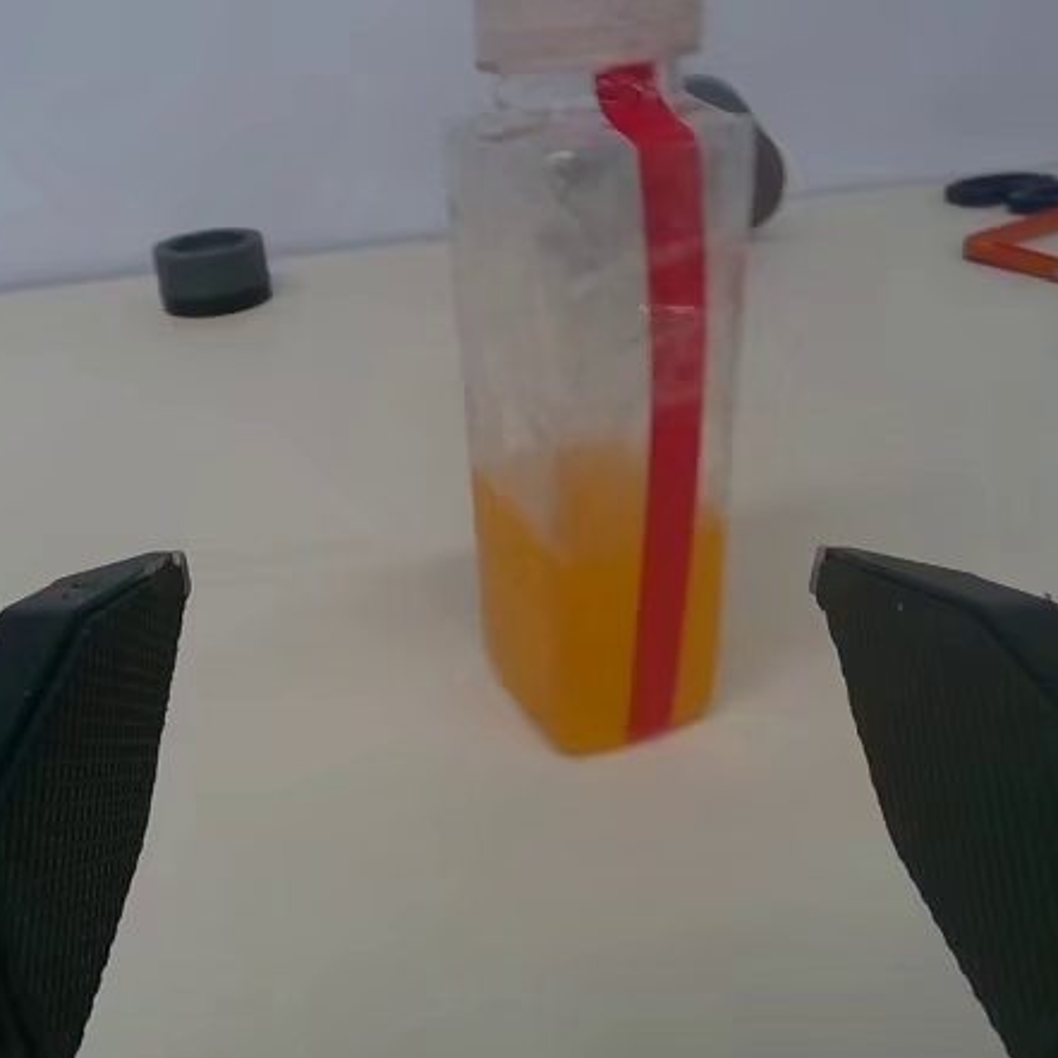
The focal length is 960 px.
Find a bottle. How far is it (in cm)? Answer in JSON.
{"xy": [599, 185], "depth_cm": 15.6}
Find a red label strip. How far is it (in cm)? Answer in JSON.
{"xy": [630, 99], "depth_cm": 15.6}
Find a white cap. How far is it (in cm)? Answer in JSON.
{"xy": [556, 10], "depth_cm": 15.3}
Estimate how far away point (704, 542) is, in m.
0.19
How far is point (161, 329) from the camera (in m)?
0.50
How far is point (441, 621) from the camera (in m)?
0.26
